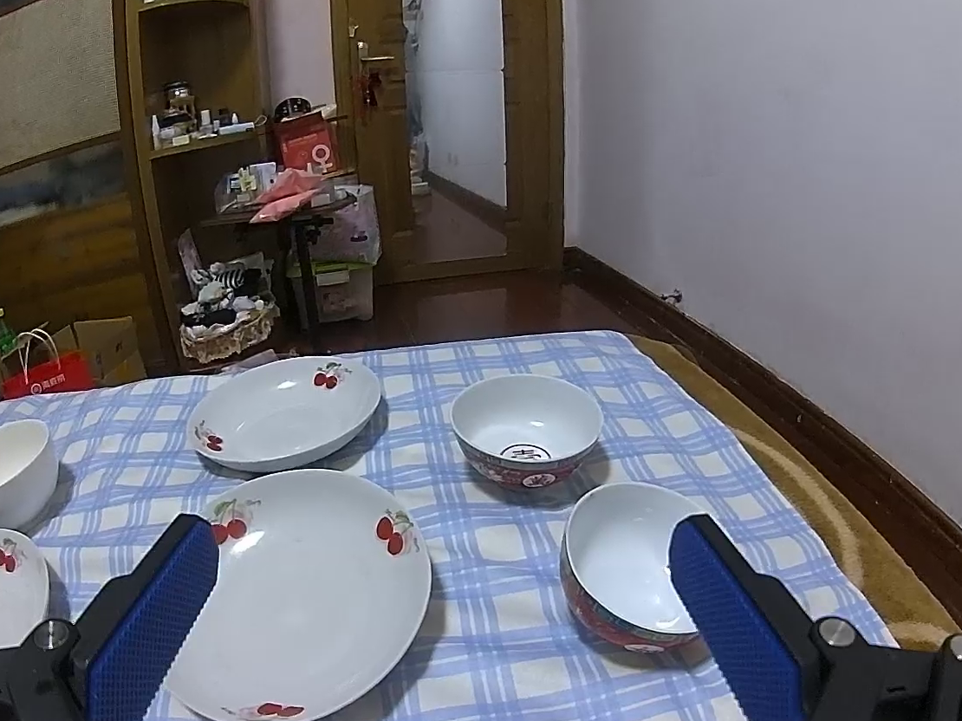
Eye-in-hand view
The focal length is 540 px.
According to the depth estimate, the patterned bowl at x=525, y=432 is 430mm from the camera.
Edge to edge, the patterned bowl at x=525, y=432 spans 110mm.
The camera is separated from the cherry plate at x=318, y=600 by 299mm.
